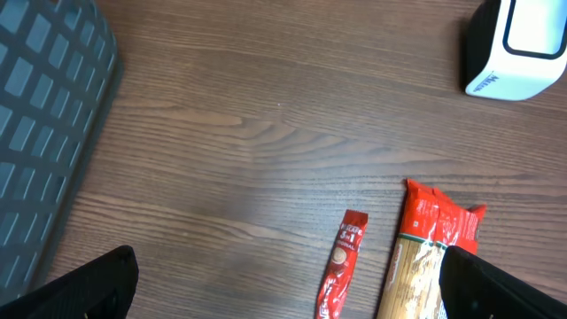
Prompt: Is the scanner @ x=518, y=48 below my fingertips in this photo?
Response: No.

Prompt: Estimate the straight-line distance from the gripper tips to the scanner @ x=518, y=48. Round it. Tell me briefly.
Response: About 38 centimeters from the scanner @ x=518, y=48.

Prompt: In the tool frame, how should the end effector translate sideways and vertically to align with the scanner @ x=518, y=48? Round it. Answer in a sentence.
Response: Move the gripper 26 centimeters right and 4 centimeters up.

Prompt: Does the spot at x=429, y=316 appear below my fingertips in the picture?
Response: Yes.

